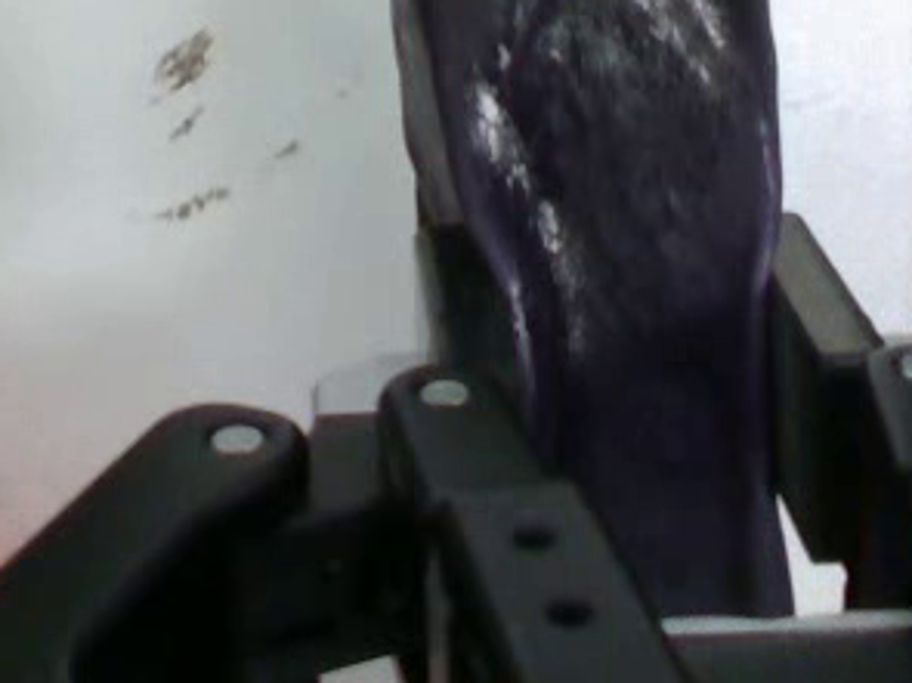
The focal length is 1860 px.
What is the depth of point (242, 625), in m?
0.14
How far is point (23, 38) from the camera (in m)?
0.26
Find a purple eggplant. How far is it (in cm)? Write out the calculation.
Pixel: (610, 149)
Endpoints: (428, 226), (779, 199)
Apparent size = √((779 - 428)² + (226 - 199)²) = 352 px
Real size ≈ 3.4 cm
Distance from the camera = focal length × real size / apparent size = 1860 × 3.4 / 352 = 18.0 cm
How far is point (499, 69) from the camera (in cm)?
17.9
